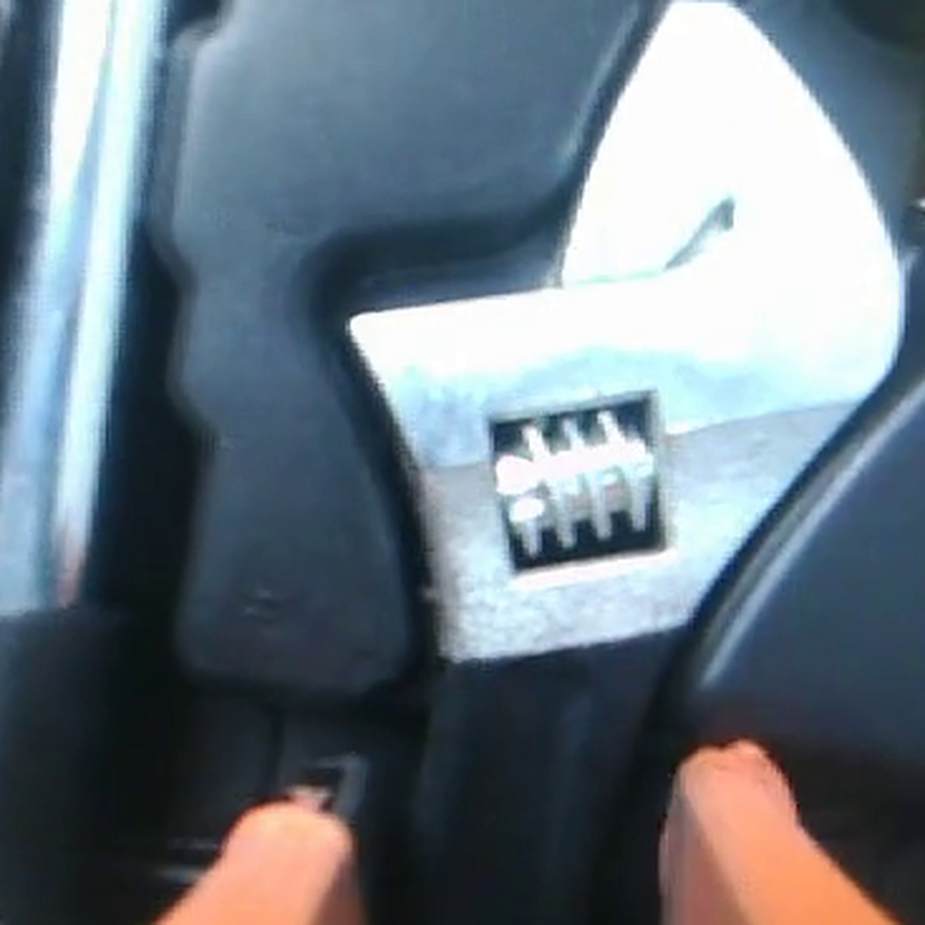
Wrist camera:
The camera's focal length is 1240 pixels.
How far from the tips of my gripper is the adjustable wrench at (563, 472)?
3.9cm, roughly.
